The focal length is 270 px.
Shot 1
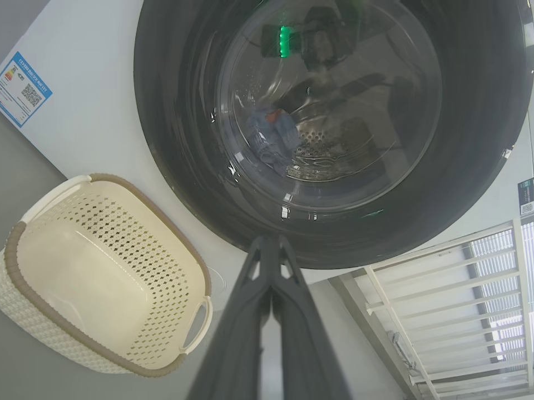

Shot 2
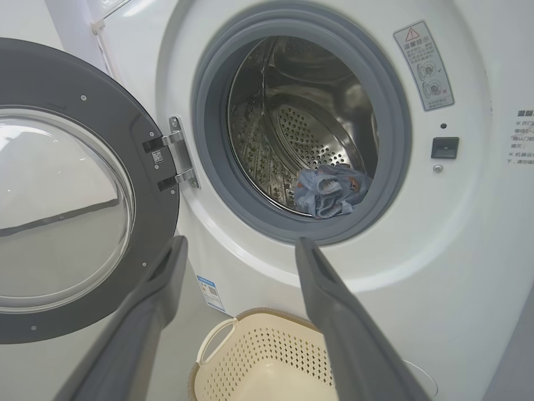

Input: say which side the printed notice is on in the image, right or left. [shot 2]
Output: right
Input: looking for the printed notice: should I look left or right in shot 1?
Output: left
